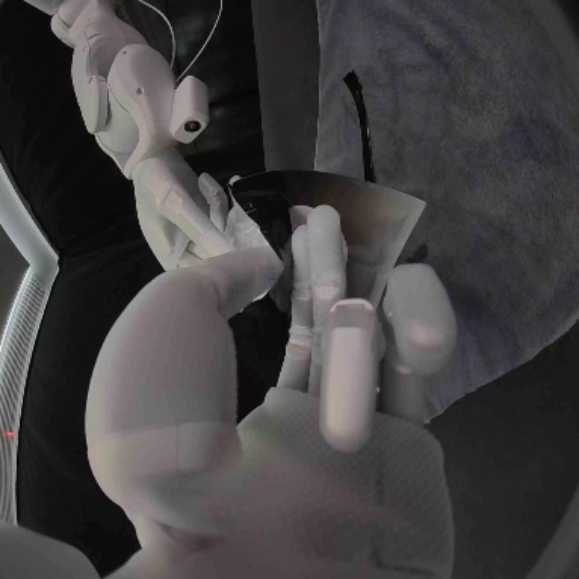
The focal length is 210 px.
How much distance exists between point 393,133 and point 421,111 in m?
0.035

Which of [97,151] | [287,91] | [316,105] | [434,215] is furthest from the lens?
[97,151]

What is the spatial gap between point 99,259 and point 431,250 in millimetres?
1516

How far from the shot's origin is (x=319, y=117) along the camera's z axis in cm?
25.4

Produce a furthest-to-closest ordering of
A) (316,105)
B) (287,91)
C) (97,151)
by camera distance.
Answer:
1. (97,151)
2. (287,91)
3. (316,105)

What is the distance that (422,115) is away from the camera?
114 millimetres

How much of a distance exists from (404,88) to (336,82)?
0.106 metres

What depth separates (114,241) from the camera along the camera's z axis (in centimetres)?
97.3

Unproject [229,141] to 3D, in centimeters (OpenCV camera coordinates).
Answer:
(-33.5, -68.9, 102.5)

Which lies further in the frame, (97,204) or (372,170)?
(97,204)

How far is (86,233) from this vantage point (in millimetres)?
930

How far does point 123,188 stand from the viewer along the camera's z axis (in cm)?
90.7

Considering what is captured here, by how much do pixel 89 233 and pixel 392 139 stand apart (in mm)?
1662

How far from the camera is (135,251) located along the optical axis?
938mm

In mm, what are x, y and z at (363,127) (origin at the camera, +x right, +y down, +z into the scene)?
(80, -133, 180)

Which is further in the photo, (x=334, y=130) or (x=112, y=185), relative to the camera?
(x=112, y=185)

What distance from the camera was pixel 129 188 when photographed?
92.5 centimetres

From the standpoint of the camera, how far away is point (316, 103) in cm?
25.1

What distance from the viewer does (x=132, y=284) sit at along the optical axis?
840 mm

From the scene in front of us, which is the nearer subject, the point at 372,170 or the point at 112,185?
the point at 372,170

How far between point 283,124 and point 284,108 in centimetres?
4.1

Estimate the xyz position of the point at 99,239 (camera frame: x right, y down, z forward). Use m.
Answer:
(-1.270, -0.277, 0.973)

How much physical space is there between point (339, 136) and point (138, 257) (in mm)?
1127
